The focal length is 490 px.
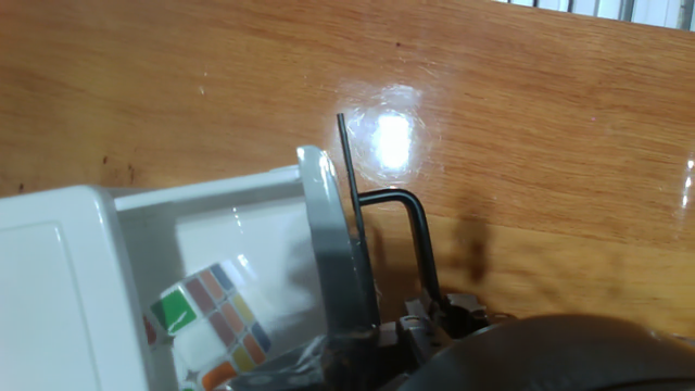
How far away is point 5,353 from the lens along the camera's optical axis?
0.17m

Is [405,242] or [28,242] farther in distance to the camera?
[405,242]

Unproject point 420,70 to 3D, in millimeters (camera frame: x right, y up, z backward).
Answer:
(50, 96, -369)

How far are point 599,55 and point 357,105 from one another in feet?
0.61

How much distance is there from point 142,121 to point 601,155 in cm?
34.4

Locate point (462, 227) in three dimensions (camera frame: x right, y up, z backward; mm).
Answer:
(81, -22, -372)

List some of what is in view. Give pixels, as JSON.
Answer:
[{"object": "colourful cube", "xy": [212, 319]}, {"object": "black handle", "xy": [417, 244]}]

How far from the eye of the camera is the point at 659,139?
0.37 m

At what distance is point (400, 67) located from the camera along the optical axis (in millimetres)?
368

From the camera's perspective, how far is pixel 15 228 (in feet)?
0.56

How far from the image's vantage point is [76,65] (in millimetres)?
366

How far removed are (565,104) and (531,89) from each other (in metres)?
0.03

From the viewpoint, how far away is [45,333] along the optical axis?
0.559 ft

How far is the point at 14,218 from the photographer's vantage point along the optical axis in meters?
0.17

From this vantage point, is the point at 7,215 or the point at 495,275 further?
the point at 495,275

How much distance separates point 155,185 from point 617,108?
0.35 meters

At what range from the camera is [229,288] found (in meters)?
0.26

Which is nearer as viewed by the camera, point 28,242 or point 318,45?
point 28,242
